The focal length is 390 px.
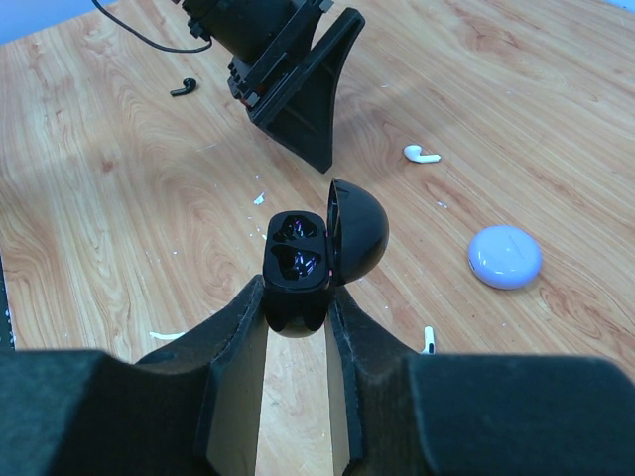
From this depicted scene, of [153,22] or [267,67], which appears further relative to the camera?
[153,22]

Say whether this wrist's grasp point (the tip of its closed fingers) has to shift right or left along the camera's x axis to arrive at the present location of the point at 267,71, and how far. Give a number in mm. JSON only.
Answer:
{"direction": "left", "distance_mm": 26}

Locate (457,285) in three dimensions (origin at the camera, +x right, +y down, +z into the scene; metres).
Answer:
(0.107, 0.037, 0.287)

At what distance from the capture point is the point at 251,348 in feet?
0.329

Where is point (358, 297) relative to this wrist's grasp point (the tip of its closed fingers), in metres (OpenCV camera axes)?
(0.039, 0.027, 0.141)

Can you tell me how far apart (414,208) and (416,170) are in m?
0.043

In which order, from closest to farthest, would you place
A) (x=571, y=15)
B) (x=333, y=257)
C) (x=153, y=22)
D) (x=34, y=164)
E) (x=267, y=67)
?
(x=333, y=257)
(x=267, y=67)
(x=34, y=164)
(x=571, y=15)
(x=153, y=22)

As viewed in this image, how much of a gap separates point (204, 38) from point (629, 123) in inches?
14.96

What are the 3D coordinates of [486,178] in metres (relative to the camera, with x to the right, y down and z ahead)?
(0.151, -0.050, 0.337)

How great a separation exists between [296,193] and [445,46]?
0.869 feet

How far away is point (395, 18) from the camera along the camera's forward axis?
48.4 cm

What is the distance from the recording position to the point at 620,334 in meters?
0.257

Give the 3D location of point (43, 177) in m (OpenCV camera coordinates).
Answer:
(-0.283, -0.061, 0.397)

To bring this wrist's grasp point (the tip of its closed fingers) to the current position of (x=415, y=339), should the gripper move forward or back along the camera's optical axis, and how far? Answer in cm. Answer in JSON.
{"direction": "forward", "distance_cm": 12.0}

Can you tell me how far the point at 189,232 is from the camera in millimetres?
339

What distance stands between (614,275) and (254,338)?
11.54 inches

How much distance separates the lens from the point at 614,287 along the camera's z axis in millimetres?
274

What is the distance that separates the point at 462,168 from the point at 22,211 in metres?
0.422

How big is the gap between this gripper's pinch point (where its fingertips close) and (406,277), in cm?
16.5

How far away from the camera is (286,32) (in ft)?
0.848

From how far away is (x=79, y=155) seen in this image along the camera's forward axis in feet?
1.344

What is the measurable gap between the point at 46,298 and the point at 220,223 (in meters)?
0.156

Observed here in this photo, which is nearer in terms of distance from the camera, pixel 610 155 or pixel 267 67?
pixel 267 67

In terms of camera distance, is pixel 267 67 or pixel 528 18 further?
pixel 528 18

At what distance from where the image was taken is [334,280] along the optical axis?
0.118 m

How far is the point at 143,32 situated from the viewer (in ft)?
1.739

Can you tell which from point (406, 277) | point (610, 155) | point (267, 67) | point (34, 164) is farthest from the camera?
point (34, 164)
